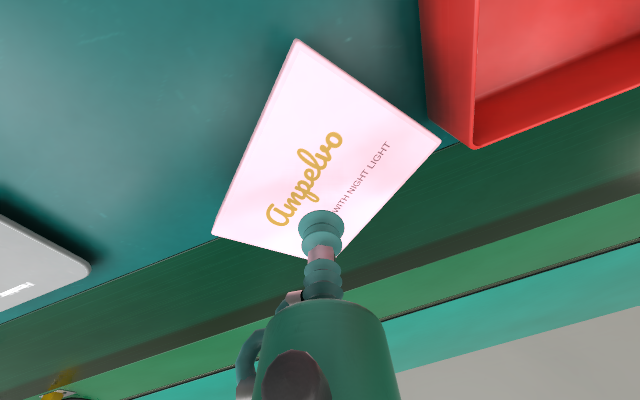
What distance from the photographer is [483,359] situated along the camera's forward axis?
59.57 inches

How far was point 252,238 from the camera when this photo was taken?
17.7 centimetres

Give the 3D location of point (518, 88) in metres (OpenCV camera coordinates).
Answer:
(0.161, -0.091, 0.187)

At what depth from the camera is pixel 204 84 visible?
0.542 ft

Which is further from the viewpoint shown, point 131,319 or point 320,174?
point 131,319

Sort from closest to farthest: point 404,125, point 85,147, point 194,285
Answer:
point 404,125, point 85,147, point 194,285

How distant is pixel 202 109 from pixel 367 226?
0.681 ft

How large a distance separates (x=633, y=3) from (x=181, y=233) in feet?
1.393

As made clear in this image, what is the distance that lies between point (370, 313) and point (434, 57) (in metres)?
0.168

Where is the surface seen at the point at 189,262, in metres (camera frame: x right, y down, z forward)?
(-0.157, 0.075, 0.278)

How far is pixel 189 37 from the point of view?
0.148 metres

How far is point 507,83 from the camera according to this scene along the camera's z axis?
192 mm

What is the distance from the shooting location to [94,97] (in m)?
0.161

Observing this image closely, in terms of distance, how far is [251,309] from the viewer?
364mm

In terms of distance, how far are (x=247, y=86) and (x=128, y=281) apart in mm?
283

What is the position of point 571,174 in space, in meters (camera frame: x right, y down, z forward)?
(0.298, -0.030, 0.273)

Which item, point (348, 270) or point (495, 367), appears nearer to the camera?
point (348, 270)

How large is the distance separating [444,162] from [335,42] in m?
0.157

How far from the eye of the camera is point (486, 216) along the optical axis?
0.300 metres

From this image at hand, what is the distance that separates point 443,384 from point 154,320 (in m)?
1.863

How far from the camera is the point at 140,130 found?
178 mm

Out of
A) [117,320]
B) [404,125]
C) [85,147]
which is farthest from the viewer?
[117,320]

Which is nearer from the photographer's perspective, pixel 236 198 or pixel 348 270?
pixel 236 198
